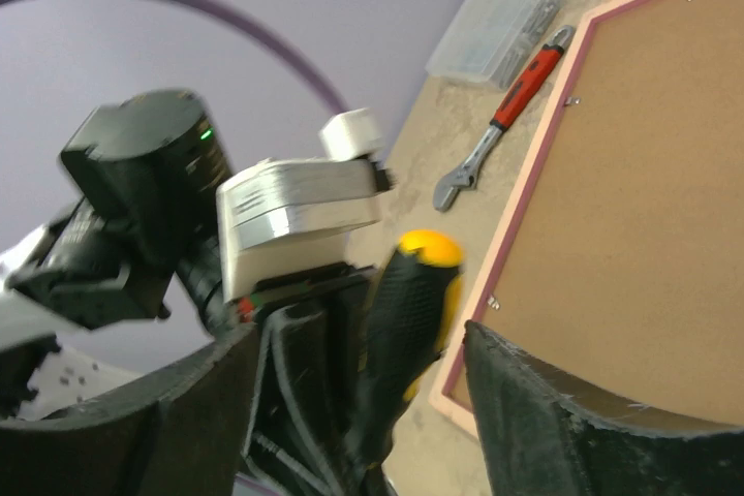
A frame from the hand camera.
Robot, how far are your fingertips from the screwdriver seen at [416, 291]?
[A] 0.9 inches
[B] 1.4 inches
[A] 0.9 inches
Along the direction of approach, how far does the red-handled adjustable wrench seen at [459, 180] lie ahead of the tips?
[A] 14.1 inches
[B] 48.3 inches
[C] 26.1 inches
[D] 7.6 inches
[A] 14.1 inches
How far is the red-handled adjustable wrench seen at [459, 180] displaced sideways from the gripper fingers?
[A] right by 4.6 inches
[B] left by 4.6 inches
[A] right by 4.6 inches
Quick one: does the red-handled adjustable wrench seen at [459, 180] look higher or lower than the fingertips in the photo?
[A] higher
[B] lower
[A] higher
